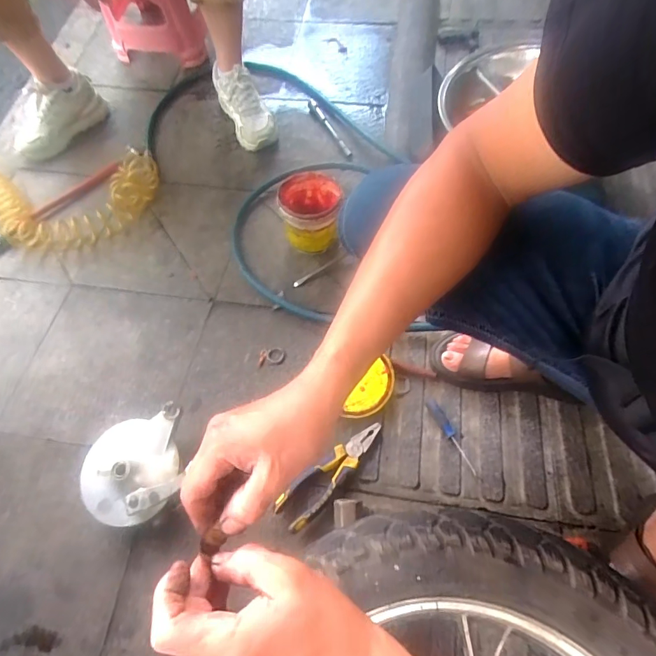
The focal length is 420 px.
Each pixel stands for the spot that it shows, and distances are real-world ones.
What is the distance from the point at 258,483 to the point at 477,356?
0.463m

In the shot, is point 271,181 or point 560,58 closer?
point 560,58

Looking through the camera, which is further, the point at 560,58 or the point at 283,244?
the point at 283,244

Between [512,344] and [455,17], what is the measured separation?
3.688 feet

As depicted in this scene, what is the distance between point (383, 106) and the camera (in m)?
1.039

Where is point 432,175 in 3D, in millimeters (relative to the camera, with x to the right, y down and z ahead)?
(84, -122, 335)

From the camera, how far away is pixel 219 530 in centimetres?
30.3

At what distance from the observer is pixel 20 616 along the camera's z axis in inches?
23.44

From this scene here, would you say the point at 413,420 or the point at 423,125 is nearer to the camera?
the point at 413,420

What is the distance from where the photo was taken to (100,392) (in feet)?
2.384

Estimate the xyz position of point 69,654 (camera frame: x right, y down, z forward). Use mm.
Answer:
(-351, 442, 569)

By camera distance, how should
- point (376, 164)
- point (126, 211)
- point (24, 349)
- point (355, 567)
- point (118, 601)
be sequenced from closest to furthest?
point (355, 567)
point (118, 601)
point (24, 349)
point (126, 211)
point (376, 164)

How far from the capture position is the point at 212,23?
0.849 m

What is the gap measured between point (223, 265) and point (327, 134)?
0.415 meters

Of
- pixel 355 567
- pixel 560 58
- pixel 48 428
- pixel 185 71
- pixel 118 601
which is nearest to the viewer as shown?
pixel 560 58

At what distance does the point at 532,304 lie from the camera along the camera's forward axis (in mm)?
399

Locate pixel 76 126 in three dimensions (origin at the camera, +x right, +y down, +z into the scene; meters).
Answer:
(-0.615, -0.492, 1.025)

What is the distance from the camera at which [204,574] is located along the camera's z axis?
284 mm

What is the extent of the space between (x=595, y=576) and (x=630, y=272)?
30.1 cm

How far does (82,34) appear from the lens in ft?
3.791

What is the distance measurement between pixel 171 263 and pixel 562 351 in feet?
2.419

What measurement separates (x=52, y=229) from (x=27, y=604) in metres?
0.680

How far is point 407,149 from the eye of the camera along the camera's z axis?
1.022m
